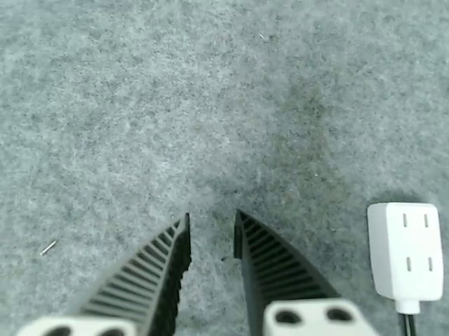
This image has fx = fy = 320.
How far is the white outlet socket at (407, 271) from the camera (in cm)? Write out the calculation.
Actual size ≈ 5.1 cm
Edges: (401, 202), (411, 315)
Apparent size = √((411 - 401)² + (315 - 202)²) = 113 px
Distance from the camera = focal length · actual size / apparent size = 320 · 5.1 / 113 = 14.4 cm
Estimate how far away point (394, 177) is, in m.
0.153
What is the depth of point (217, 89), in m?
0.150
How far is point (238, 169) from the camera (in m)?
0.148
